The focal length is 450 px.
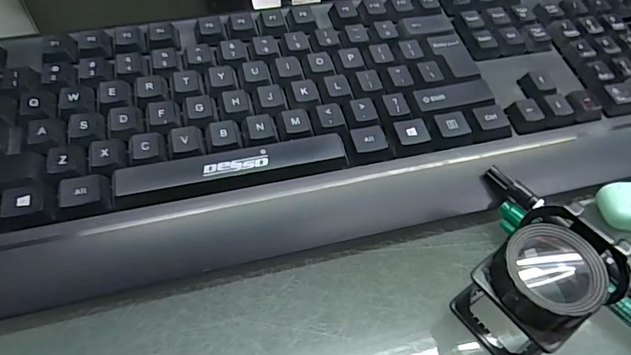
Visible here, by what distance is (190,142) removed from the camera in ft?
0.746

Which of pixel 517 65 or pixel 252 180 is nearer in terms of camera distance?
pixel 252 180

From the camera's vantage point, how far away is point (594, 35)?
294 mm

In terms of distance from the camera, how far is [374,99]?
251mm

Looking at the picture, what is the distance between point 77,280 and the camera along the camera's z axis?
20.7 centimetres

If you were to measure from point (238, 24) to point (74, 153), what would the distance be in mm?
120

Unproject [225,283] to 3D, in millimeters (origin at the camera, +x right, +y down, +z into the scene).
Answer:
(-43, 50, 217)

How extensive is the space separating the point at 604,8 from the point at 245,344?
0.318 m

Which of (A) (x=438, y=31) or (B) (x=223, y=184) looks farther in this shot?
(A) (x=438, y=31)

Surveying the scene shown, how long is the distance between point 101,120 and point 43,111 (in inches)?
1.18

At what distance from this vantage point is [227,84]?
249 millimetres

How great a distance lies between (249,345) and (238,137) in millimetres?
99

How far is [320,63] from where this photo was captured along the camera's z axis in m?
0.262

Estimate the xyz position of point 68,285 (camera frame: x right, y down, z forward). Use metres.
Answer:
(-0.112, 0.049, 0.206)

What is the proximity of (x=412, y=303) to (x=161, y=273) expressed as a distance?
11.9cm

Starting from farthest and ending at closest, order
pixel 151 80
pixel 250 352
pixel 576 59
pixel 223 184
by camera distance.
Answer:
1. pixel 576 59
2. pixel 151 80
3. pixel 223 184
4. pixel 250 352

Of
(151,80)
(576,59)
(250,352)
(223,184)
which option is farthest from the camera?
(576,59)

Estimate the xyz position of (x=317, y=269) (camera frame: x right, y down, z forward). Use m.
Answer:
(0.001, 0.045, 0.225)

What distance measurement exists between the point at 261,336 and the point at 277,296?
0.065ft

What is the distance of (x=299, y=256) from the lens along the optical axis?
0.743ft

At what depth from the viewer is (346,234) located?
226 mm

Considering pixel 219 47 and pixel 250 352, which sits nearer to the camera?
pixel 250 352

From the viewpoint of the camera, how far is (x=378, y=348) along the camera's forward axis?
0.667 ft
